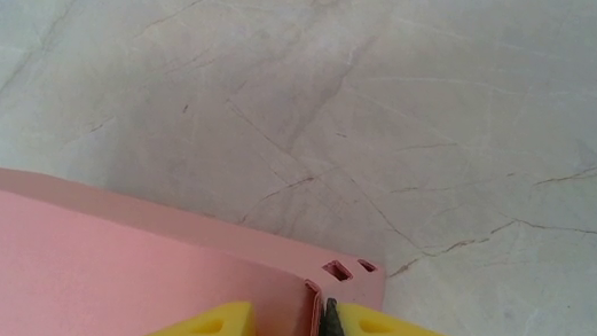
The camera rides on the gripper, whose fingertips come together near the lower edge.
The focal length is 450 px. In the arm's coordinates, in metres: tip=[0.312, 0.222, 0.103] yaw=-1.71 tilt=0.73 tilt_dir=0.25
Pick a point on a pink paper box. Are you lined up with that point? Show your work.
Pink paper box: pixel (55, 270)
Where the gripper would land if it went straight down: (292, 327)
Offset right in the picture ≈ -0.063 m
Offset up in the picture ≈ 0.011 m
Picture right, in the arm's axes = (cos(yaw), sin(yaw)) = (cos(-1.71), sin(-1.71)) = (-0.139, -0.990)
Picture up, in the arm's axes = (-sin(yaw), cos(yaw)) = (0.990, -0.139)
Move = offset right × picture right + offset up × picture up = -0.063 × (-0.139, -0.990) + 0.011 × (0.990, -0.139) = (0.020, 0.061) m
Target = tip + move = (0.312, 0.222) + (0.020, 0.061) = (0.332, 0.283) m
Distance to move = √(0.020² + 0.061²) = 0.064 m
Lined up (within 0.02 m)? 0.064 ≥ 0.02, so no
